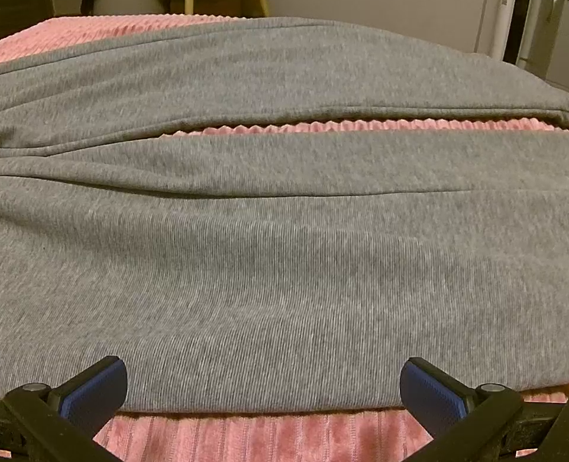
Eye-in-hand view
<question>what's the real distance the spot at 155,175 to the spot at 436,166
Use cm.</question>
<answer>20 centimeters</answer>
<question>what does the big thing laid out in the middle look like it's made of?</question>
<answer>it looks like a soft, stretchy knit fabric.</answer>
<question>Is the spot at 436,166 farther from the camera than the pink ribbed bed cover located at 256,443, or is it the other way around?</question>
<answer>the spot at 436,166</answer>
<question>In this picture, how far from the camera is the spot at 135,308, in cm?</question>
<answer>23 centimeters</answer>
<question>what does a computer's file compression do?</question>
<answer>it makes files take up less storage space.</answer>
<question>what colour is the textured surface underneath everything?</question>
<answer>it's pink.</answer>
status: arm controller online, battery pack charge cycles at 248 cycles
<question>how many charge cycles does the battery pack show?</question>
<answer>the battery pack shows 248 cycles.</answer>
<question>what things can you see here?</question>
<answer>trousers, a ribbed cover, two gripper fingers</answer>
